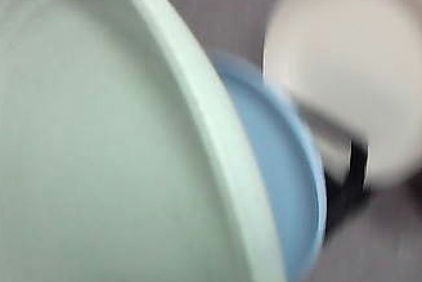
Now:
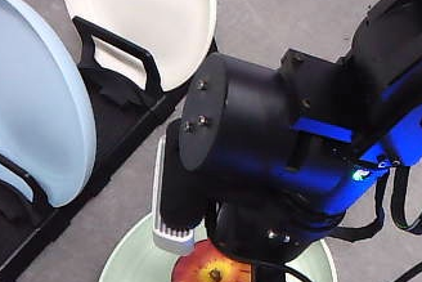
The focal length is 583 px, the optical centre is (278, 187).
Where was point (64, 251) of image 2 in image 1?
out of view
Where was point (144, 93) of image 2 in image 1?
[342, 178]
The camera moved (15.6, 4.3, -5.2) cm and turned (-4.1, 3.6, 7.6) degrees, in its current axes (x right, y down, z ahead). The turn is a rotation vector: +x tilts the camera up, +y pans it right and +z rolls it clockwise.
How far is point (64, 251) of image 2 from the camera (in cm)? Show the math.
Match in image 1: out of view, so can't triangulate
Estimated depth ≈ 53.9 cm
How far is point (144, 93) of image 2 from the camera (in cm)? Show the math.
Match in image 1: (342, 178)
Lens distortion: small
With the camera's turn undone = (342, 178) rotated by (4.1, -3.6, -7.6) degrees = (301, 130)
Parallax in x = 301 - 144 = 157 px
Pixels from centre = 301 - 278 = 23 px
Depth = (focal length · move right - pixels from centre · move ahead) / parallax = (583 · 15.6 - 23 · (-5.2)) / 157 = (9094.8 - (-119.6)) / 157 = 9214.4 / 157 = 58.7 cm
